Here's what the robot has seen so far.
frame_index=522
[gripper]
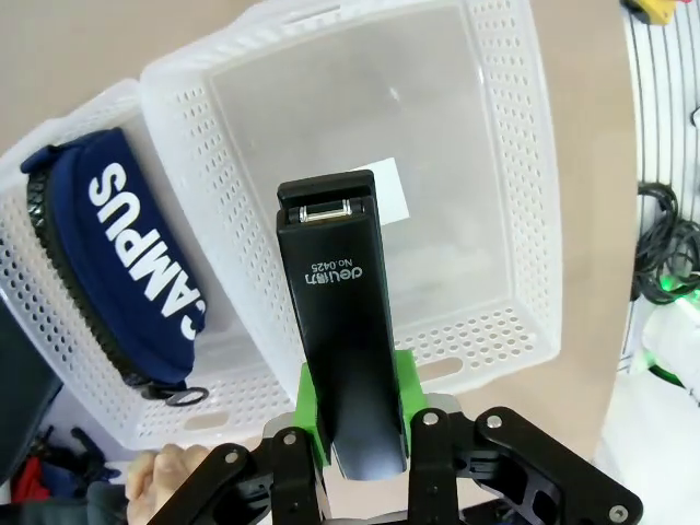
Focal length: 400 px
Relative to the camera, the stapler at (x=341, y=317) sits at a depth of 111 millimeters.
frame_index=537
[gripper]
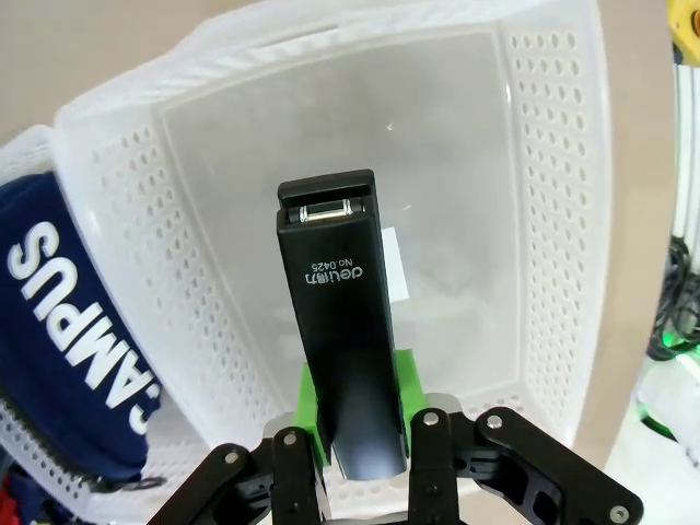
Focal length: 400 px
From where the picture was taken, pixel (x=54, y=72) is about 161 millimeters away.
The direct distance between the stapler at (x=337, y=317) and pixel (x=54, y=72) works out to 217 millimeters.
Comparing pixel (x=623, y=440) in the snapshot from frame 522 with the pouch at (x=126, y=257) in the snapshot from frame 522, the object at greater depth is pixel (x=623, y=440) in the snapshot from frame 522.
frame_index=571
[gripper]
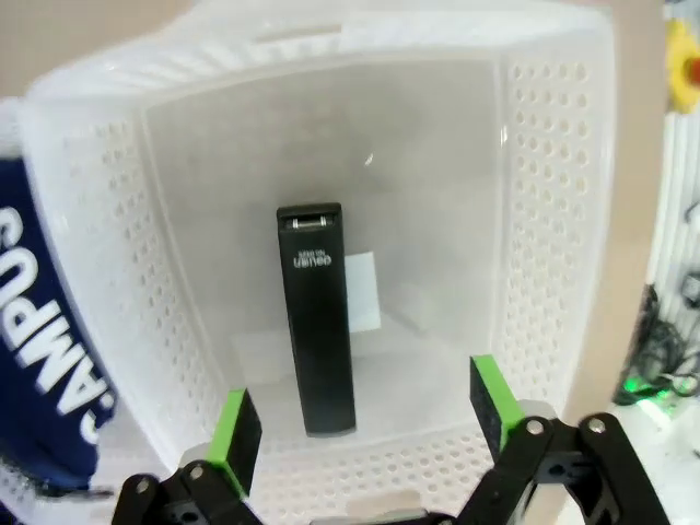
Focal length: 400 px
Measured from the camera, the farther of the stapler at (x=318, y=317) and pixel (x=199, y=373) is pixel (x=199, y=373).
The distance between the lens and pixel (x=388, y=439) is 284 millimeters.
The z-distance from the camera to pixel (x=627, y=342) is 284 millimeters.
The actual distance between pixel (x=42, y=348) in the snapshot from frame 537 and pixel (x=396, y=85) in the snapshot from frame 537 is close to 236 millimeters.
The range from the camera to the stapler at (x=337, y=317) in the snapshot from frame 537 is 111 millimeters.
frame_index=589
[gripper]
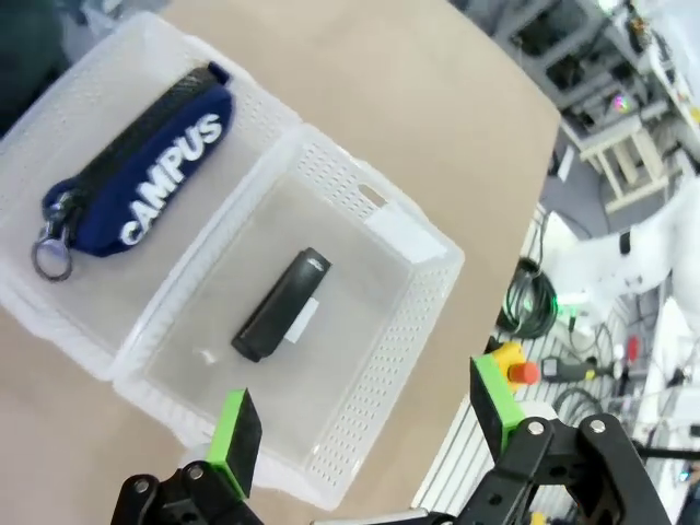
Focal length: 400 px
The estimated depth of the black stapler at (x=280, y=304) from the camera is 344 millimeters.
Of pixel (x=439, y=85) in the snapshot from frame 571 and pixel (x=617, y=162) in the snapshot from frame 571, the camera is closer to pixel (x=439, y=85) in the snapshot from frame 571.
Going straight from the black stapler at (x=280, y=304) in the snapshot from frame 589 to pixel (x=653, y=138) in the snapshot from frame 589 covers 2717 millimeters.
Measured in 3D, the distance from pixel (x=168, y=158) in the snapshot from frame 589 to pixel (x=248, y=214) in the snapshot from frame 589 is 98 millimeters.
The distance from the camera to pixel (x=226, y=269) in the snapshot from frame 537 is 228 millimeters.
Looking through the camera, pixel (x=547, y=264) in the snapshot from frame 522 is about 257 millimeters away.
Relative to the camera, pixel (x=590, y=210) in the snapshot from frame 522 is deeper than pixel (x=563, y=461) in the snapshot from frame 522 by 228 millimeters.
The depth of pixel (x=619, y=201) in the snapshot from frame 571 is 223 millimeters.
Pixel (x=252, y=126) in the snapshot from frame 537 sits 190 millimeters from the camera.
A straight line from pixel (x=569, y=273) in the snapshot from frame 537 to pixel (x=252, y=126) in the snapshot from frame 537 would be 182 millimeters long.
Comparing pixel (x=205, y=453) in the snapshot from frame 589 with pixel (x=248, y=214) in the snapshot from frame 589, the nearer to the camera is pixel (x=205, y=453) in the snapshot from frame 589.
